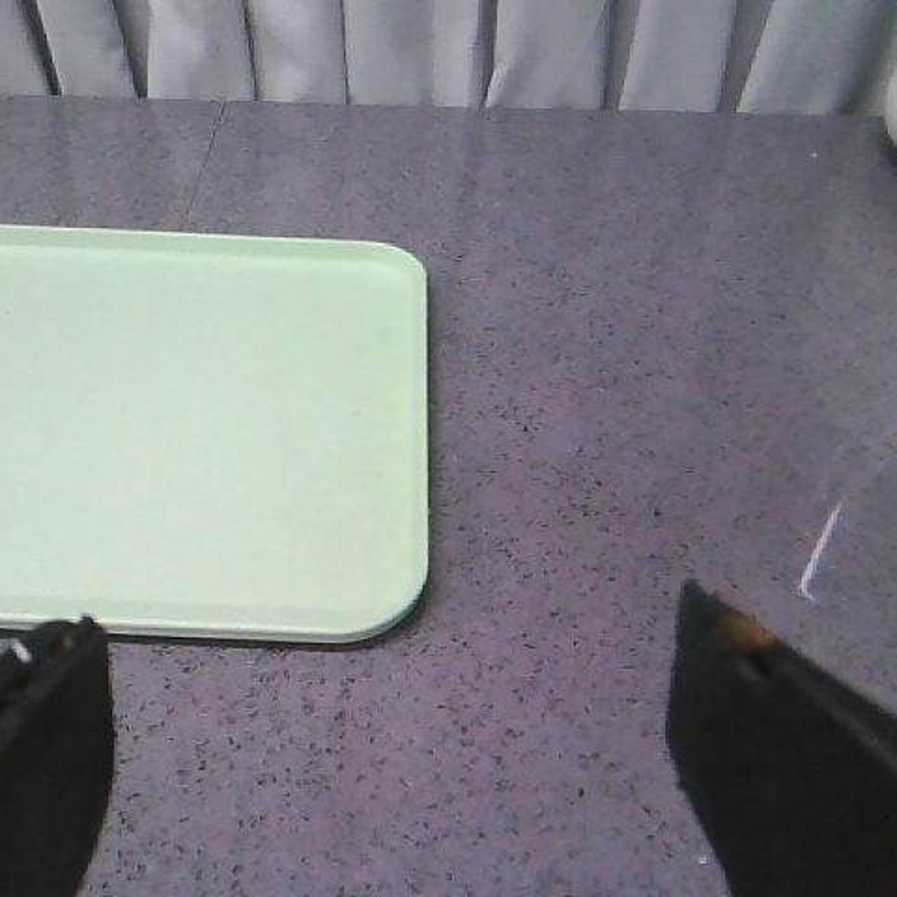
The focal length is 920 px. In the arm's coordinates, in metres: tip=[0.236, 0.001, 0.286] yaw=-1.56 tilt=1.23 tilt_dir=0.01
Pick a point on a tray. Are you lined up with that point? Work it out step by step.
Tray: pixel (157, 434)
Going straight down, the gripper lands: below the picture
Gap right in the picture ≈ -0.098 m
Gap up in the picture ≈ 0.239 m
Picture right, in the arm's axes = (cos(yaw), sin(yaw)) = (cos(-1.56), sin(-1.56)) = (0.011, -1.000)
Picture up, in the arm's axes = (-sin(yaw), cos(yaw)) = (1.000, 0.011)
Move = gap right × picture right + gap up × picture up = -0.098 × (0.011, -1.000) + 0.239 × (1.000, 0.011) = (0.238, 0.101) m
Target = tip + move = (0.236, 0.001) + (0.238, 0.101) = (0.474, 0.102) m
Length of the move = √(0.238² + 0.101²) = 0.259 m
Lined up (within 0.02 m)? 0.259 ≥ 0.02, so no
